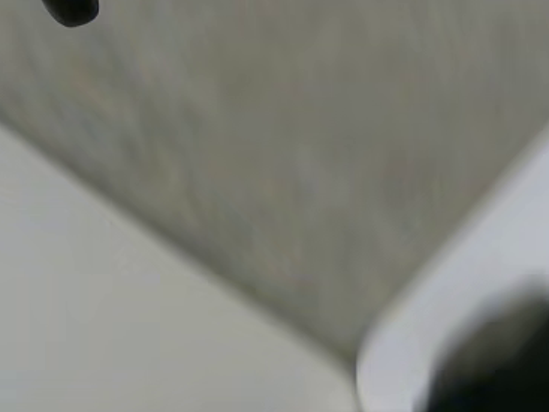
Q: How far off is pixel (329, 243) from whoever took this picture? Use meters.
A: 0.591
Q: From this vantage point, how far off is pixel (467, 168)? Use meters.
A: 0.569
Q: I want to know how far pixel (84, 262) is from the camera. Use meters.
A: 0.479
Q: Is pixel (296, 41) in front of pixel (9, 388), as seen from the camera? (Y/N)
A: N
Q: Can you tell how far pixel (108, 198) is from the camera? Use meters.
A: 0.567
